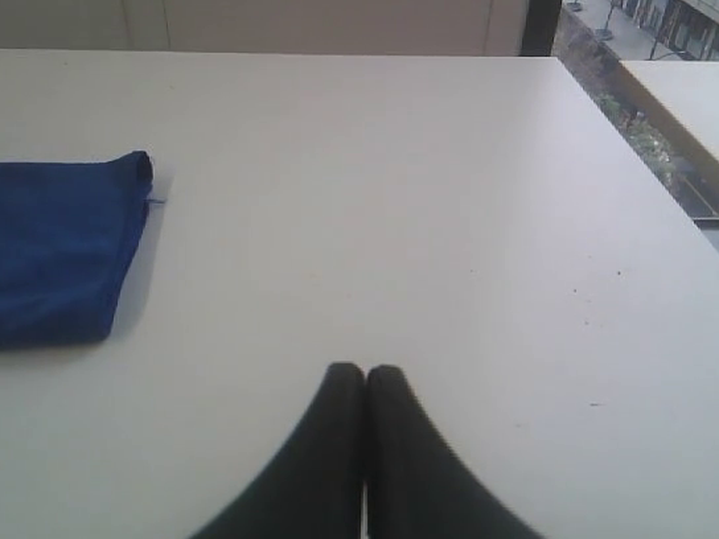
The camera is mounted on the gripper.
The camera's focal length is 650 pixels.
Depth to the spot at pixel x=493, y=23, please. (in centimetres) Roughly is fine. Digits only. 79
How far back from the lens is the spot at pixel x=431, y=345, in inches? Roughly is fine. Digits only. 14
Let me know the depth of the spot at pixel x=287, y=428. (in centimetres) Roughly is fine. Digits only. 31
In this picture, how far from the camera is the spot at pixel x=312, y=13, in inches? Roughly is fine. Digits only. 30
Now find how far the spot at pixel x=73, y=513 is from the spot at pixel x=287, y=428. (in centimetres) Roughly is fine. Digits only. 9
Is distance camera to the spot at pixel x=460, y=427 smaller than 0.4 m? yes
